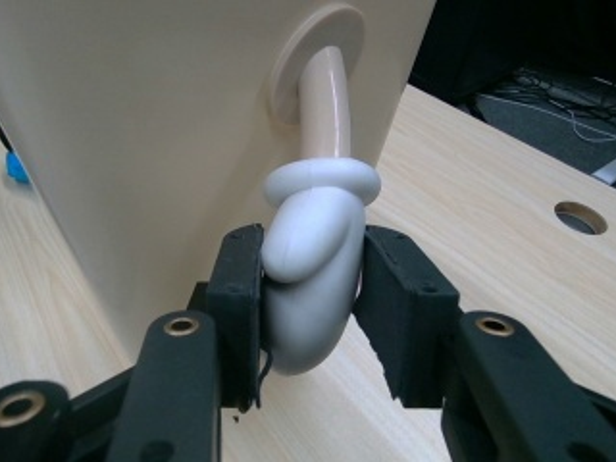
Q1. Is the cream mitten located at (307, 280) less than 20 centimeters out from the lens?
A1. Yes.

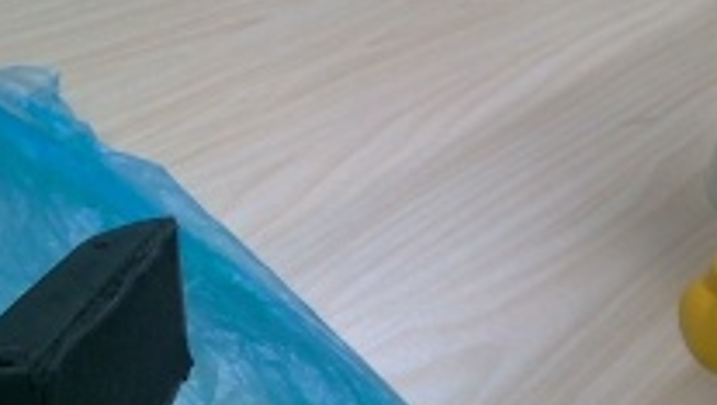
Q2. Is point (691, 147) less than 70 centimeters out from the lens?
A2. Yes.

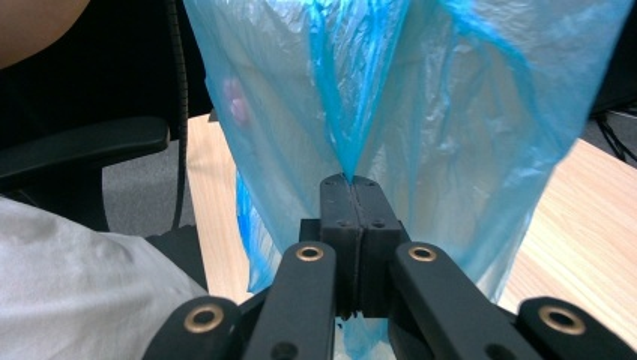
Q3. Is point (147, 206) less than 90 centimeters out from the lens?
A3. No.

